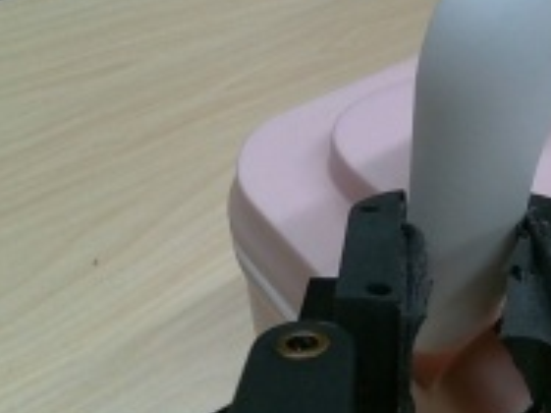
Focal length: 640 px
What is the distance between the camera and the spot at pixel [472, 25] (mm)?
77 millimeters.

What is the distance between the camera and the spot at pixel [134, 160] (mm)?
371 millimeters.

What is the distance between the camera and the spot at pixel [257, 48] (mm)?
441 millimeters.

